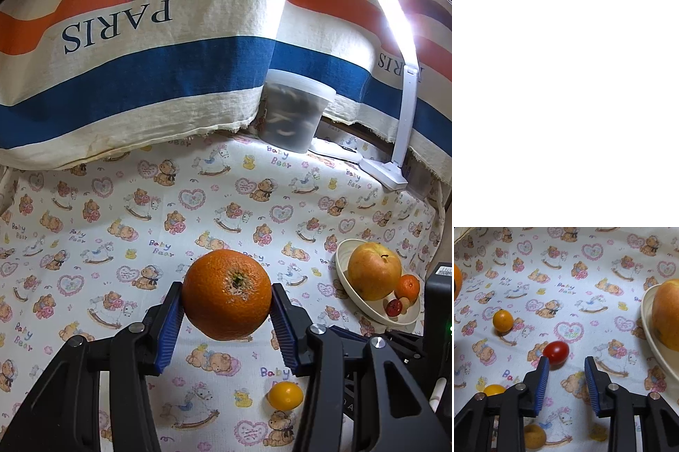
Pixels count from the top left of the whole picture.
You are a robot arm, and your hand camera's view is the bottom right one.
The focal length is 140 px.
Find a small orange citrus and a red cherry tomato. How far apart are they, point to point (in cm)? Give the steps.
Small orange citrus: at (502, 321), depth ≈ 16.0 cm
Red cherry tomato: at (556, 351), depth ≈ 13.2 cm
Offset in the image plane ≈ 7.6 cm
Depth offset = 16.0 - 13.2 = 2.8 cm
Total distance = √(offset in the image plane² + depth offset²) = √(7.6² + 2.8²) = 8.1 cm
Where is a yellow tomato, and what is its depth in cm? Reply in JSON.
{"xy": [494, 389], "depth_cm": 10.3}
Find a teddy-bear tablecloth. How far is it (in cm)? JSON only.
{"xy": [589, 266], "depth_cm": 22.9}
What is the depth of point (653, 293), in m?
0.18
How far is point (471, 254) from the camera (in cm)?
27.2
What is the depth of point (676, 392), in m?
0.11
